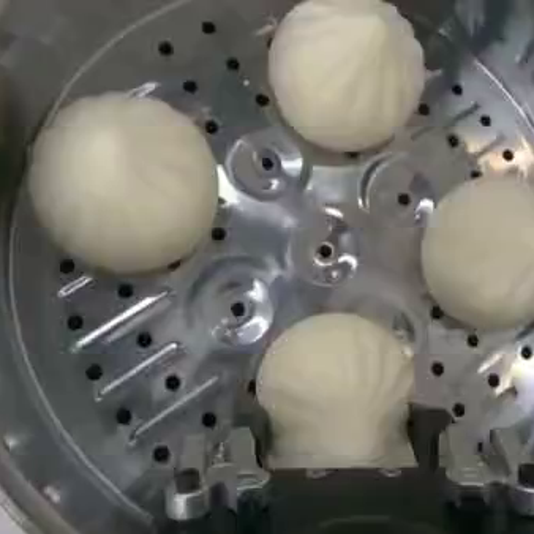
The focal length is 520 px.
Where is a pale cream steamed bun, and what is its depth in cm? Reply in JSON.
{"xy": [125, 169], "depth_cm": 18.9}
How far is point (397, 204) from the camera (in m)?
0.261
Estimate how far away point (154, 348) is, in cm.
22.8
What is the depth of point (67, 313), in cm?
22.2
